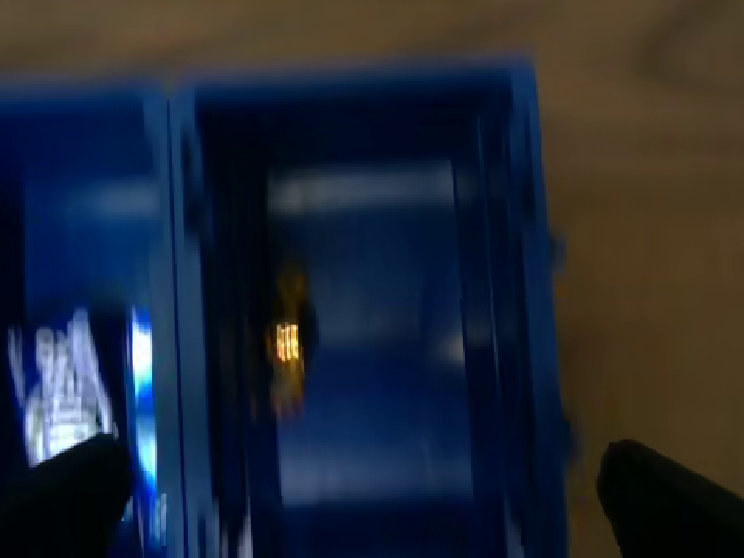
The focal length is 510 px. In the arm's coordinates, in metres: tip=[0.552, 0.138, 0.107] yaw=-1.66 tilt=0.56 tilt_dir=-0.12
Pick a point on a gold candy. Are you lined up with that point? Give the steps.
Gold candy: at (289, 341)
Where the gripper would land: (366, 375)
Gap right in the image: about -0.030 m
Gap up in the image: about 0.014 m
Image right, in the arm's axes = (cos(yaw), sin(yaw)) = (cos(-1.66), sin(-1.66)) = (-0.089, -0.996)
Image up, in the arm's axes = (-sin(yaw), cos(yaw)) = (0.996, -0.089)
Move = gap right * image right + gap up * image up = -0.030 * (-0.089, -0.996) + 0.014 * (0.996, -0.089) = (0.017, 0.029) m
Goal = tip + move = (0.552, 0.138) + (0.017, 0.029) = (0.569, 0.167) m
Length of the move = sqrt(0.017^2 + 0.029^2) = 0.034 m
Lined up (within 0.02 m)? 0.034 >= 0.02, so no
